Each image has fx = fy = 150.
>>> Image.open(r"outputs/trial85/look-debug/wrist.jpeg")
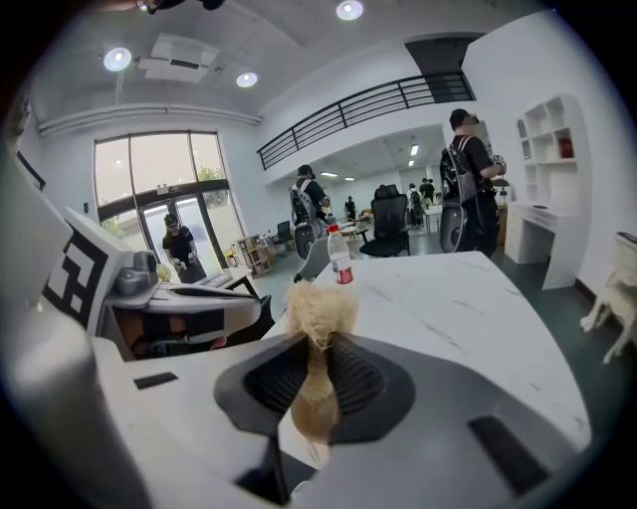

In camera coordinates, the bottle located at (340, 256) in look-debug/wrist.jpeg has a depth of 44 cm.
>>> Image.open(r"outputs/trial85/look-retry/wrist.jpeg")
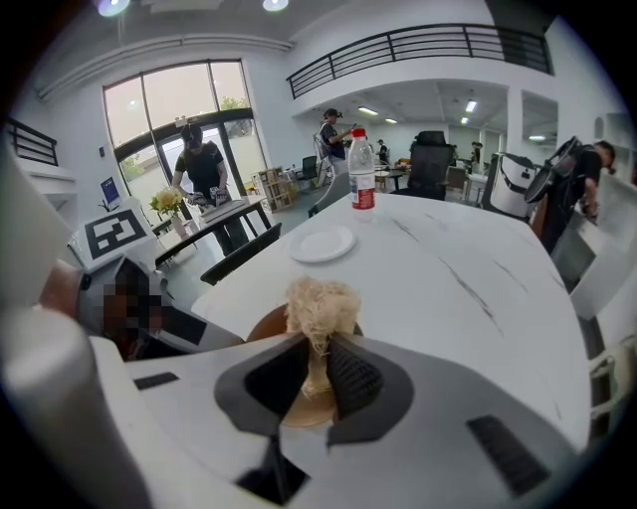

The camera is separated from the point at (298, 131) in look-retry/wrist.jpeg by 365 cm.
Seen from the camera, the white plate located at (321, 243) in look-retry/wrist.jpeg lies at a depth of 34 cm.
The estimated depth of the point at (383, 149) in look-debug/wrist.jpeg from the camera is 351 cm.
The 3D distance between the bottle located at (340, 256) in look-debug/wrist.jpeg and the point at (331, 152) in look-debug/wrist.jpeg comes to 378 cm.
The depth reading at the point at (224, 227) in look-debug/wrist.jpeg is 373 cm.
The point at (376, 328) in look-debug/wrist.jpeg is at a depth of 32 cm.
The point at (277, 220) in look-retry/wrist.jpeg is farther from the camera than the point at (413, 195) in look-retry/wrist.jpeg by 124 cm.
